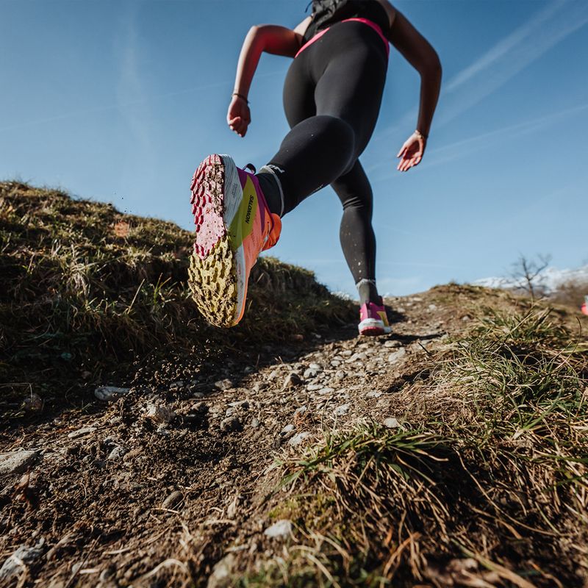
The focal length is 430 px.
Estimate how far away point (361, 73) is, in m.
0.80
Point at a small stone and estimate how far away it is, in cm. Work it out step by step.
Pixel: (109, 392)
Edges: (94, 394), (129, 390)
Apparent span = sqrt((129 - 94)^2 + (394 - 390)^2) = 35 px
Real span: about 6.8 cm
Distance = focal length * real span / apparent span = 430 * 6.8 / 35 = 83.5 cm
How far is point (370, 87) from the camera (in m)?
0.82
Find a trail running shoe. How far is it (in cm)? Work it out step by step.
Pixel: (226, 237)
Edges: (220, 325), (231, 159)
Apparent span = sqrt((231 - 220)^2 + (325 - 159)^2) = 166 px
Real span: about 24.6 cm
Distance = focal length * real span / apparent span = 430 * 24.6 / 166 = 63.7 cm
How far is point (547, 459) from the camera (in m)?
0.48
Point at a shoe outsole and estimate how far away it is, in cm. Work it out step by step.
Pixel: (212, 247)
Edges: (207, 157), (217, 325)
Apparent span = sqrt((217 - 207)^2 + (325 - 157)^2) = 168 px
Real span: about 24.9 cm
Distance = focal length * real span / apparent span = 430 * 24.9 / 168 = 63.7 cm
